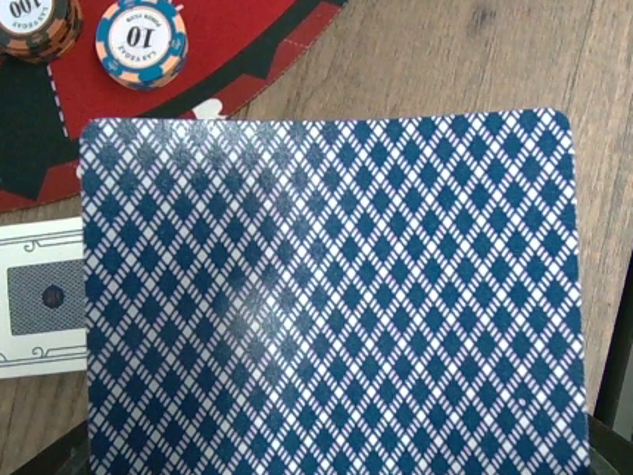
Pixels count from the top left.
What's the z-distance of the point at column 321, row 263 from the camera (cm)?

6.9 centimeters

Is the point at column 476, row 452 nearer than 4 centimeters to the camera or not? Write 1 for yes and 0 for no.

0

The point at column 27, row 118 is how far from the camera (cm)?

26.9 centimeters

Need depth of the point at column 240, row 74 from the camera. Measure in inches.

10.2 inches

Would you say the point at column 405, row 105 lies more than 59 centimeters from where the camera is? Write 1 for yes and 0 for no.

0

